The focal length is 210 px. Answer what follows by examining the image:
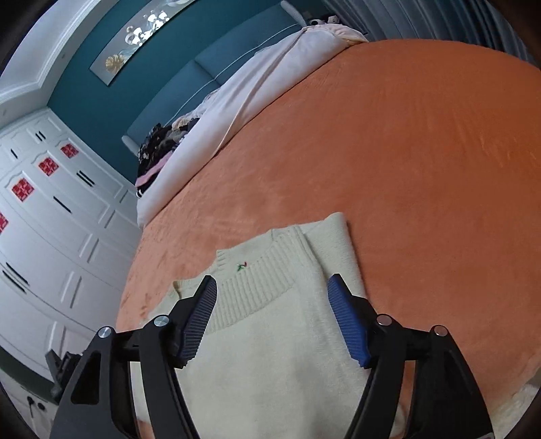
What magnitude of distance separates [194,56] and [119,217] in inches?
60.16

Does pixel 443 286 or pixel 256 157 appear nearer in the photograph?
pixel 443 286

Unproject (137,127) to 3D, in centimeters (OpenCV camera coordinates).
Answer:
(-120.0, -88.0, 141.0)

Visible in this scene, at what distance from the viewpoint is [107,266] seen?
1.17m

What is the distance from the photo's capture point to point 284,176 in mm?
398

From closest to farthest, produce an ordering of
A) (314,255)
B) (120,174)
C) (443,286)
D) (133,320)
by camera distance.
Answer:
(443,286), (314,255), (133,320), (120,174)

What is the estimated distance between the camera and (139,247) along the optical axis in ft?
2.94

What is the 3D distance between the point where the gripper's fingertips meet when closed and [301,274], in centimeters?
10.3

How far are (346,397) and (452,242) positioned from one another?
6.67 inches

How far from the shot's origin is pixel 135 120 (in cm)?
137.6

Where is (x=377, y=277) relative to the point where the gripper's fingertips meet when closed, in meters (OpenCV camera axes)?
(0.102, 0.012, 0.054)

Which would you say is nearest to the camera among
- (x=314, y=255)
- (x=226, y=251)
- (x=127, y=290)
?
(x=314, y=255)

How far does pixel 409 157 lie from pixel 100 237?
1.84 m

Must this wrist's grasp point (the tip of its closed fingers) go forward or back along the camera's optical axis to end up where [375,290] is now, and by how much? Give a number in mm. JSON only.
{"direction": "forward", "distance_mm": 49}

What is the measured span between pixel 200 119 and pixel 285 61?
1.729 feet

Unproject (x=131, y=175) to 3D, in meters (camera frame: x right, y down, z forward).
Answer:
(-1.447, -0.529, 1.745)

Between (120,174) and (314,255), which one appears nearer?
(314,255)

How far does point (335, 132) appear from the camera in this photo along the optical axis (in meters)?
0.38

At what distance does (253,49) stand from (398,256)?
176.2cm

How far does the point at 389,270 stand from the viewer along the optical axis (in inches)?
7.04

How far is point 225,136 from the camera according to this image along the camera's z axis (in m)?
0.86

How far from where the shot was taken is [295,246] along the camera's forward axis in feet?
0.84

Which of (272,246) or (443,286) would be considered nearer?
(443,286)

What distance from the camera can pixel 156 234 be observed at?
2.587 ft

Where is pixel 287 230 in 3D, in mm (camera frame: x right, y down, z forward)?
(19, 4, 285)

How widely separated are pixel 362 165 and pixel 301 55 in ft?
3.15

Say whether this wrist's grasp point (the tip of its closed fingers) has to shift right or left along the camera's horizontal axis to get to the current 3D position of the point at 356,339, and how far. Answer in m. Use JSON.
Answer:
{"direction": "right", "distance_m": 0.032}
